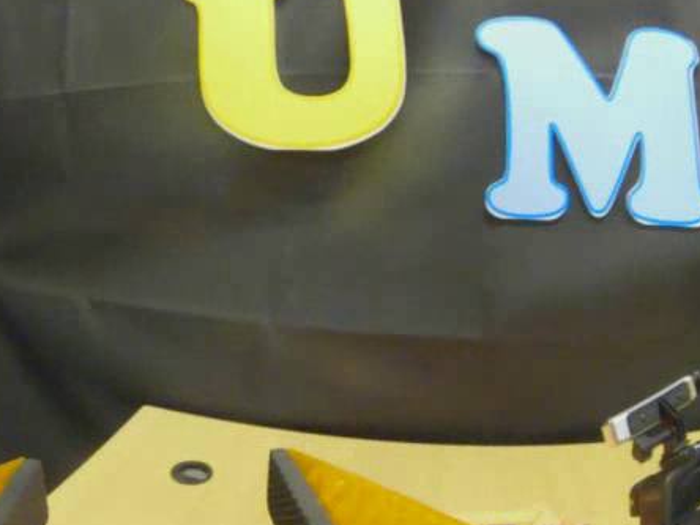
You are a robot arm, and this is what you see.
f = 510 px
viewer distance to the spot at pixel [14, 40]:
73.9 cm
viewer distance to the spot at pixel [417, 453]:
72.9 cm
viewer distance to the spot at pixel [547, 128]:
69.0 cm
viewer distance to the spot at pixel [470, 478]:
67.1 cm
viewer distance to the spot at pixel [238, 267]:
76.0 cm
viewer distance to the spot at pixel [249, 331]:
77.1 cm
